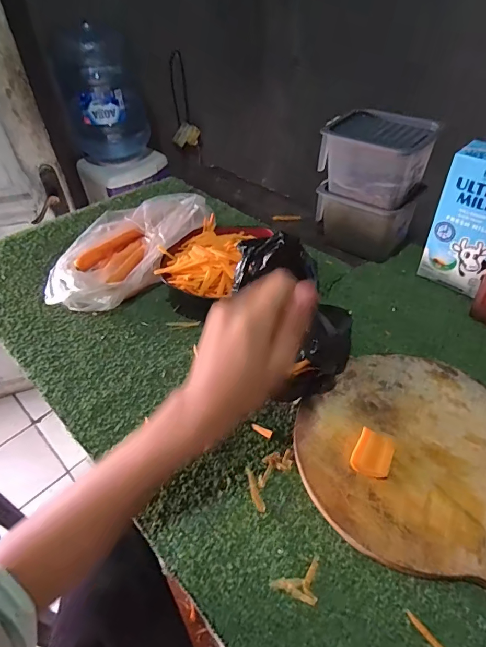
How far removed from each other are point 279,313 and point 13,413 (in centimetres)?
177.3

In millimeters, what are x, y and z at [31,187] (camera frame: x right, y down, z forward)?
(-652, -421, 1203)

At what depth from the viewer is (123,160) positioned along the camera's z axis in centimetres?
147.1

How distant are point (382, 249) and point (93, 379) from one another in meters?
0.498

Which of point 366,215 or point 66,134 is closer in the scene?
point 366,215

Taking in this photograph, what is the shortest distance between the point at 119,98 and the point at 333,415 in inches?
52.43

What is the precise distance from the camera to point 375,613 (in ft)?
1.052

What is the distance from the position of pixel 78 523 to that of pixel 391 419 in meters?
0.322

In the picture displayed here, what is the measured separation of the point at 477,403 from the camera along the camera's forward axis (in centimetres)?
43.6

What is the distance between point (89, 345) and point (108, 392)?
95mm

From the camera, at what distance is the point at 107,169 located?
145.5 centimetres

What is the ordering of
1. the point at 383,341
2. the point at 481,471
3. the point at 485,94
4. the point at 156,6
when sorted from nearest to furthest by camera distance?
the point at 481,471 < the point at 383,341 < the point at 485,94 < the point at 156,6

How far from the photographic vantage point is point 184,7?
1.689 meters

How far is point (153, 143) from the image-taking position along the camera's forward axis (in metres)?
1.886

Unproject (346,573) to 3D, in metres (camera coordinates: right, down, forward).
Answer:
(0.090, 0.218, 0.340)

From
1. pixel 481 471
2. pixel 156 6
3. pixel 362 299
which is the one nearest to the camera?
pixel 481 471

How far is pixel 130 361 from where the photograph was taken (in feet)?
1.737

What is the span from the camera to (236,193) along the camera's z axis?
2.892ft

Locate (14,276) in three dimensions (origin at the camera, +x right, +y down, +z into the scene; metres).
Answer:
(-0.393, -0.081, 0.672)

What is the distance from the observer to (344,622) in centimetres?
31.7

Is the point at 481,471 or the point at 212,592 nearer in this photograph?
the point at 212,592

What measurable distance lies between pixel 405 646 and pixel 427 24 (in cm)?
147.6

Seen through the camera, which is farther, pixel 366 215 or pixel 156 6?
pixel 156 6
